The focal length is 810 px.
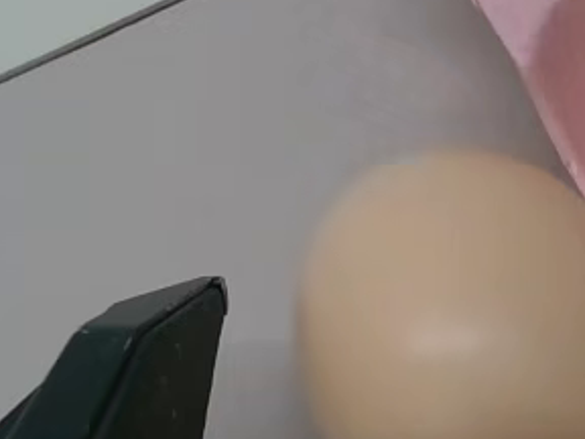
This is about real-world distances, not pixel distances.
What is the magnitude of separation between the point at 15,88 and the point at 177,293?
107mm

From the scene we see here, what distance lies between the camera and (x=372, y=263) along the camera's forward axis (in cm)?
7.9

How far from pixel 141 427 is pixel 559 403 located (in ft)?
0.127

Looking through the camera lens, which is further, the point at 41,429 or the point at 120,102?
the point at 120,102

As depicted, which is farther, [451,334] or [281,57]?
[281,57]

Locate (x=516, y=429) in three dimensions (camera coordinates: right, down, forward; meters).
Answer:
(0.020, 0.019, 0.069)

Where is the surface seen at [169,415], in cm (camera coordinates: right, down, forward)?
(-1.3, 2.0, 8.5)

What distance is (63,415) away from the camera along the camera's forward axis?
0.069 metres

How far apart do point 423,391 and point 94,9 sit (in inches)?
5.90

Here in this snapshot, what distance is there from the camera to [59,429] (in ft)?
0.222

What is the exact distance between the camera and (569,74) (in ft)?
0.325

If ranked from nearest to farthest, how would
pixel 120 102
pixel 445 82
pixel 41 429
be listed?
pixel 41 429, pixel 445 82, pixel 120 102

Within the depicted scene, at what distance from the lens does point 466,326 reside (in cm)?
7.2

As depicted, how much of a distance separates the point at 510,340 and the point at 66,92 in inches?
5.15

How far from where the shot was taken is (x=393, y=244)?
3.10 inches

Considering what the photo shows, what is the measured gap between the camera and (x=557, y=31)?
0.324 feet

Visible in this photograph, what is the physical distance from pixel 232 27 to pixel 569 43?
89 mm

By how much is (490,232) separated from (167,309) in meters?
0.036

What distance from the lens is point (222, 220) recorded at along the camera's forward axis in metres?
0.136

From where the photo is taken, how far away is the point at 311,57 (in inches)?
6.19

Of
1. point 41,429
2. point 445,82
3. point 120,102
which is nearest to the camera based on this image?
point 41,429

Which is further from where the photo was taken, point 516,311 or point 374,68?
point 374,68

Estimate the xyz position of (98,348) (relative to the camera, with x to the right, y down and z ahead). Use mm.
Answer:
(-18, 12, 78)
